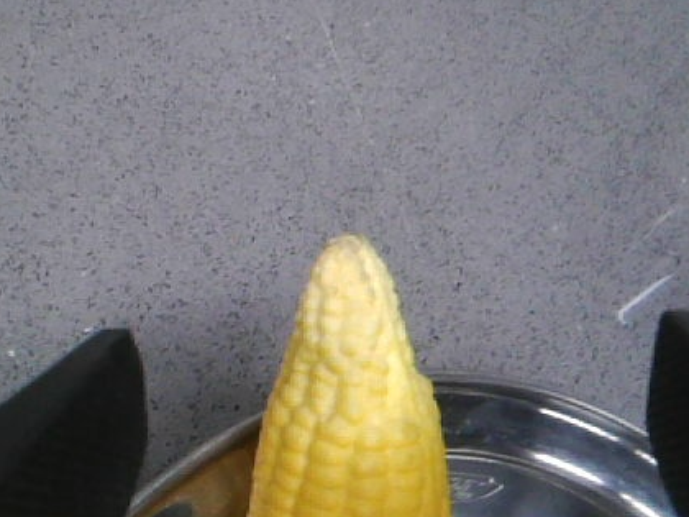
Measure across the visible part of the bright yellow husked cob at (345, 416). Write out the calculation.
True size ≈ 3.5 cm
Endpoints: (264, 416), (438, 416)
Apparent size = 438 − 264 = 174 px
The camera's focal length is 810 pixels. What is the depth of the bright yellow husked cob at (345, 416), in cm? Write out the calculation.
Depth = focal length × true size / apparent size = 810 × 3.5 / 174 = 16.3 cm
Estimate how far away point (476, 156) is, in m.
0.457
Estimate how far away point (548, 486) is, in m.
0.225
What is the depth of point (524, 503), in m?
0.229
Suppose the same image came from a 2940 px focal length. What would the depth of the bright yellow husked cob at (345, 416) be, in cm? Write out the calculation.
Depth = focal length × true size / apparent size = 2940 × 3.5 / 174 = 59.1 cm
